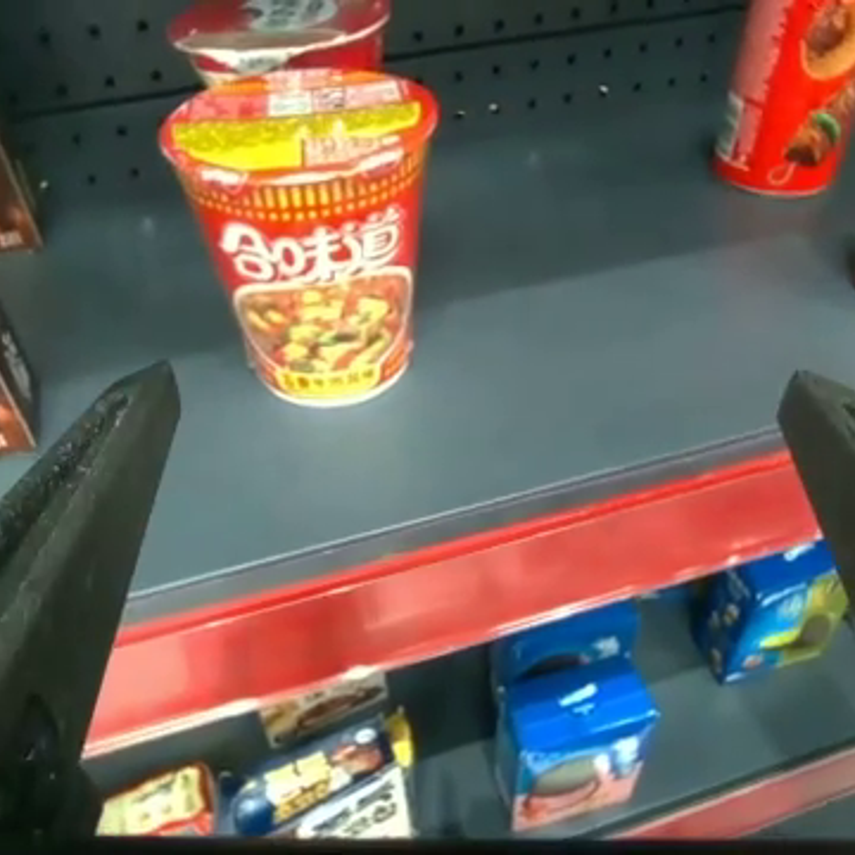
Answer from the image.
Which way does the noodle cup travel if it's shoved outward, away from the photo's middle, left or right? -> left
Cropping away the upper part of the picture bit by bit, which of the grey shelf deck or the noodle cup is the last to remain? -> the grey shelf deck
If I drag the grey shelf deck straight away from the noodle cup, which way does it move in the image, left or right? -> right
